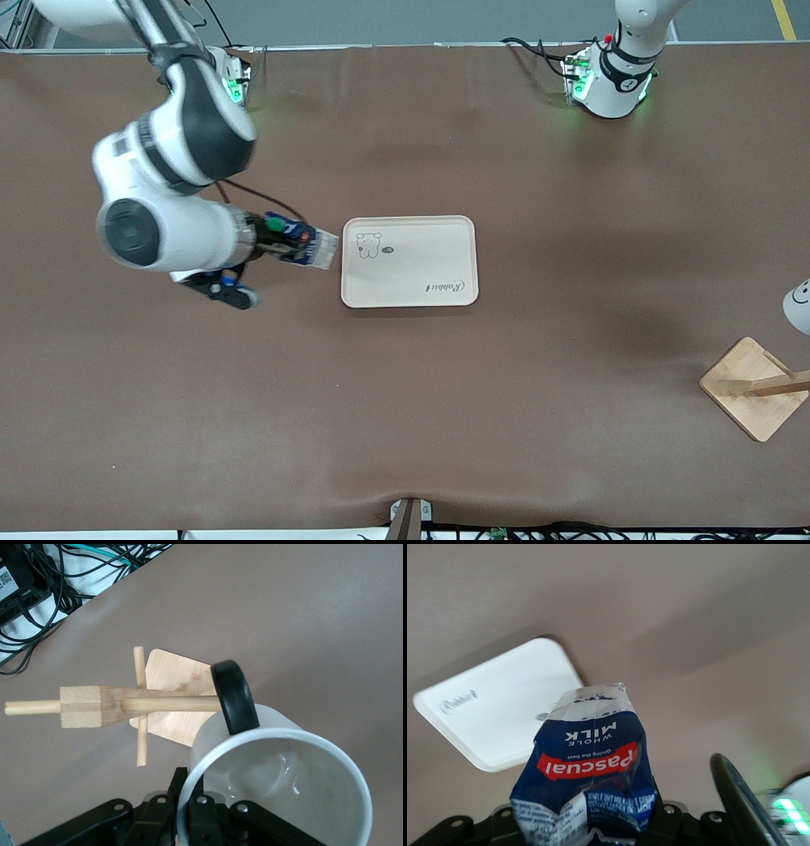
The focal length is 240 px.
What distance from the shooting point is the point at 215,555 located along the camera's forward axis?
18.68 inches

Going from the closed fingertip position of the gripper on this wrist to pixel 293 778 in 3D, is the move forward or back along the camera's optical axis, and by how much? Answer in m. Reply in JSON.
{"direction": "forward", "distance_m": 0.026}

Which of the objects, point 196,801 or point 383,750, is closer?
point 196,801

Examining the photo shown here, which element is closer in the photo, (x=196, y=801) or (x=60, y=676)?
(x=196, y=801)

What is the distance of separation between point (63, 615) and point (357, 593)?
582mm

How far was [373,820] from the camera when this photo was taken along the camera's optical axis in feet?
1.504

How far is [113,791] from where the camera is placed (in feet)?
1.623

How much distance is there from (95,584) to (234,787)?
495 millimetres

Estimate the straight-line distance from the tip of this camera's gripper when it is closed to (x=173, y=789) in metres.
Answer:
0.035

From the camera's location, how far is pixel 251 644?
1.546 ft

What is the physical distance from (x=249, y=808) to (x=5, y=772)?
60.6 centimetres

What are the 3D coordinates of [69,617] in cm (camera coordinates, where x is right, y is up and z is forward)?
(-27.5, 16.4, 49.8)

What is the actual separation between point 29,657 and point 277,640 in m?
0.508

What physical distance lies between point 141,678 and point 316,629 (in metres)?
0.365

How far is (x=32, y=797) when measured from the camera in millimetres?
508

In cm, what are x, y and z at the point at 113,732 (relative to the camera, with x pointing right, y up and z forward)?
(-18.2, -6.9, 49.4)

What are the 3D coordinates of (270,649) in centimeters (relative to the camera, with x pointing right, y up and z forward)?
(12.9, 9.2, 46.9)

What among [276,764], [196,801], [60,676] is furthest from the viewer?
[60,676]

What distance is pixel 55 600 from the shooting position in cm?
49.1

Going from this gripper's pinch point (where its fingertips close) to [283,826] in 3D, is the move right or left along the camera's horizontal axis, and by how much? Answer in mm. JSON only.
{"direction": "right", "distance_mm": 43}

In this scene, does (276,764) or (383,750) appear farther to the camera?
(383,750)

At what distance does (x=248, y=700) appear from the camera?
0.123m

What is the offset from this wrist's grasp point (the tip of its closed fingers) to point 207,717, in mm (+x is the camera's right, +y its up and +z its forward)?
(17, 25, 303)

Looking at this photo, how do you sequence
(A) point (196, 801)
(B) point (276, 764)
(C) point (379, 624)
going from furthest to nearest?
(C) point (379, 624) → (B) point (276, 764) → (A) point (196, 801)

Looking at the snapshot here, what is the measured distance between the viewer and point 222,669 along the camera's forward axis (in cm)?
12.6

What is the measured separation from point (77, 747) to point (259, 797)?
42.7 cm

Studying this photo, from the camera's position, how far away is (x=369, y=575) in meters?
0.454
